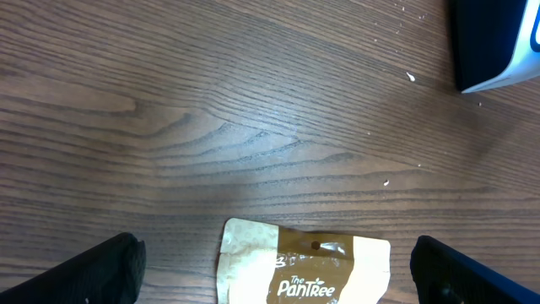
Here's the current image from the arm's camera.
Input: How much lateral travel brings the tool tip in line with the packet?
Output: 1.1 centimetres to the right
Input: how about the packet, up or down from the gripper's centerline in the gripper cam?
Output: Down
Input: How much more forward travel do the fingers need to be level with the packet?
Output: 8.3 centimetres
